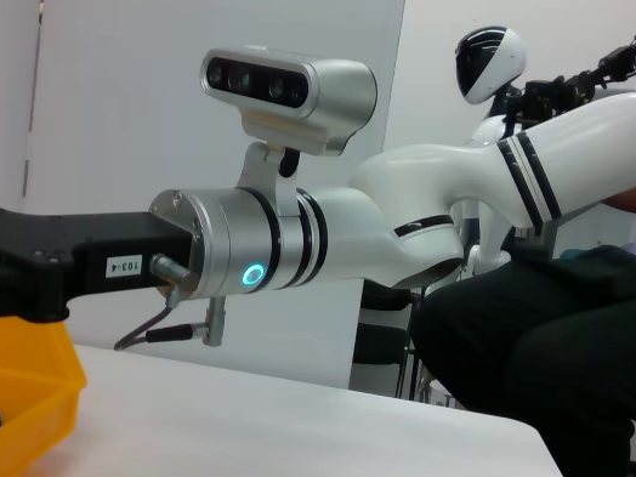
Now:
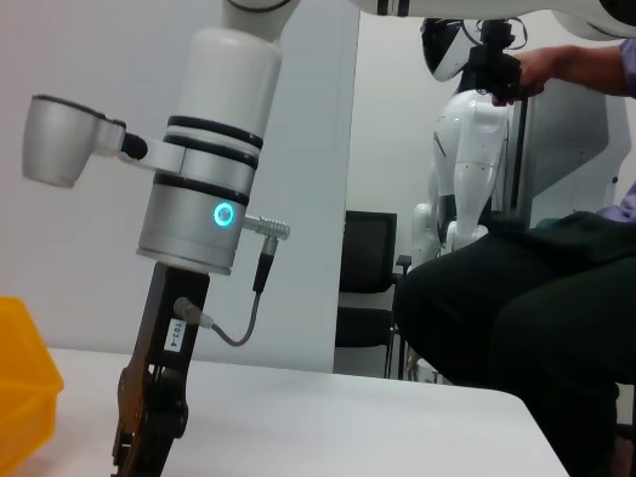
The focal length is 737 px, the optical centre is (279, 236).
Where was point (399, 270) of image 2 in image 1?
[418, 290]
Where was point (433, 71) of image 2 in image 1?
[465, 93]
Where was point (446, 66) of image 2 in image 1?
[478, 89]
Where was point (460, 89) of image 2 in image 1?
[491, 113]
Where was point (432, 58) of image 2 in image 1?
[465, 81]
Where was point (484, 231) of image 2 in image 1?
[507, 257]
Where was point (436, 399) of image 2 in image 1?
[451, 424]
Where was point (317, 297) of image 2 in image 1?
[338, 313]
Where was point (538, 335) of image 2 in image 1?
[556, 367]
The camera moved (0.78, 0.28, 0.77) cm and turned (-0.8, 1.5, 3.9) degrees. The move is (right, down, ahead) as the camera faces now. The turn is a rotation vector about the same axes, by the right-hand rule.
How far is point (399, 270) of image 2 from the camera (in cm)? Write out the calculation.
In image 1: (418, 290)
Lens distortion: small
With the camera's turn undone = (418, 290) rotated by (0.8, -1.5, -3.9) degrees = (401, 271)
Disparity in x = 401 − 399 = 2 px, too small to triangulate
Depth by eye ≈ 275.8 cm
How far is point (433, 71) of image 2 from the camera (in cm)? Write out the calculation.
In image 1: (465, 93)
Lens distortion: small
With the camera's turn undone = (465, 93) rotated by (0.8, -1.5, -3.9) degrees = (435, 72)
Disparity in x = 435 − 433 = 2 px, too small to triangulate
Depth by eye ≈ 208.6 cm
